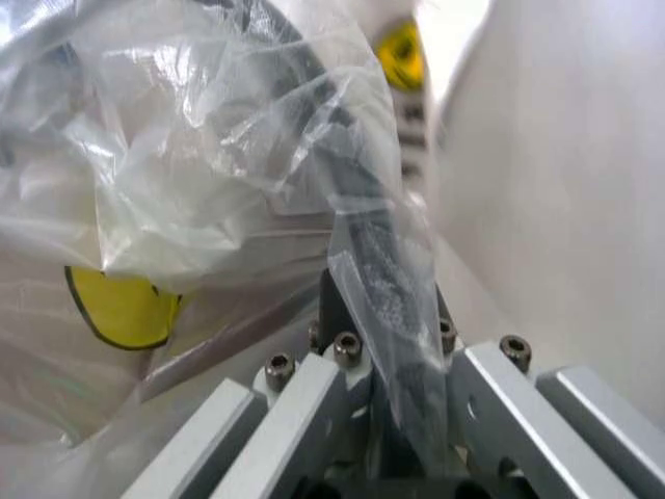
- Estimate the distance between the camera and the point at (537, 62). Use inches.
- Maybe 13.0 inches.
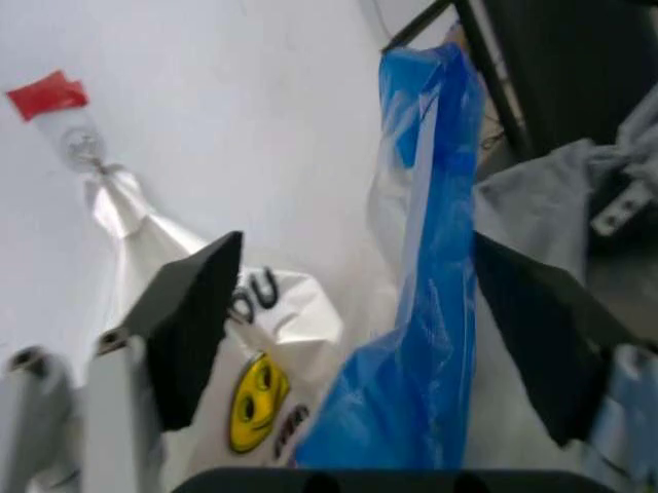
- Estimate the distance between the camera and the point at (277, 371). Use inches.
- Maybe 16.4 inches.
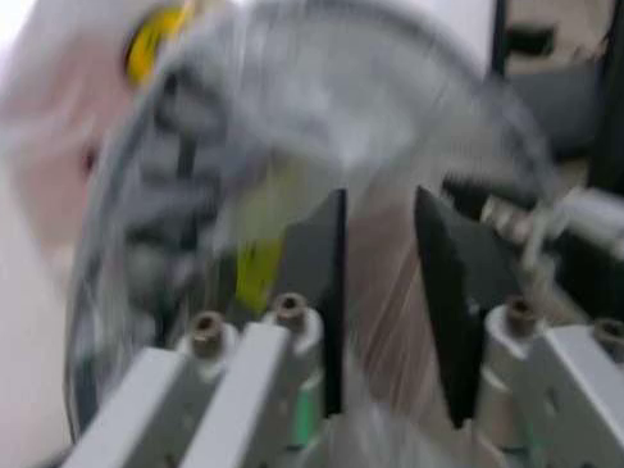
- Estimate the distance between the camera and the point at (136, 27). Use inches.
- Maybe 15.4 inches.
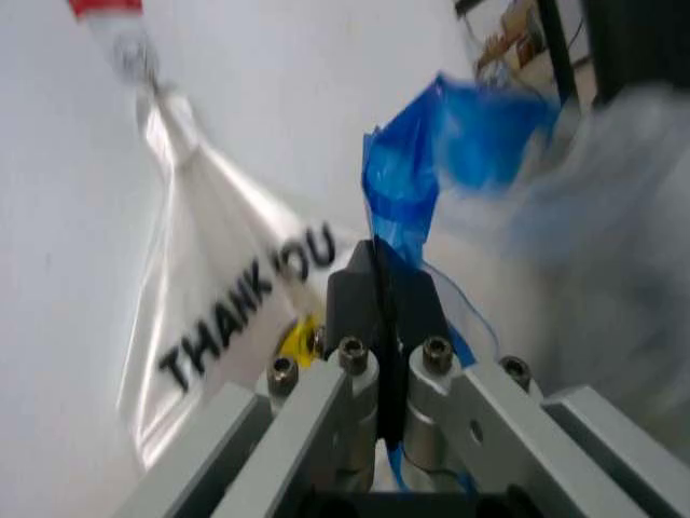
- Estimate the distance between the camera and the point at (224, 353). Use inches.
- Maybe 13.2 inches.
